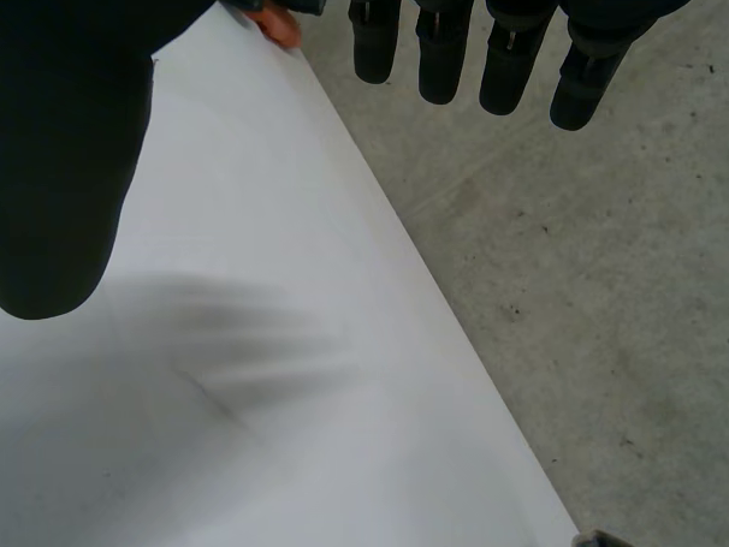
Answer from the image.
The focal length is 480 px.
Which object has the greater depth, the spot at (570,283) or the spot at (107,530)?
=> Measured from the camera, the farther of the spot at (570,283) and the spot at (107,530) is the spot at (570,283).
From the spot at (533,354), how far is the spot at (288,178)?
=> The spot at (533,354) and the spot at (288,178) are 40.6 centimetres apart.
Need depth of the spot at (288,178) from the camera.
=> The camera's distance to the spot at (288,178) comes out to 44.5 centimetres.
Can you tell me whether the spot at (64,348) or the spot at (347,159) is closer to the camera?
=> The spot at (64,348) and the spot at (347,159) differ in depth, and the closer of them is the spot at (64,348).
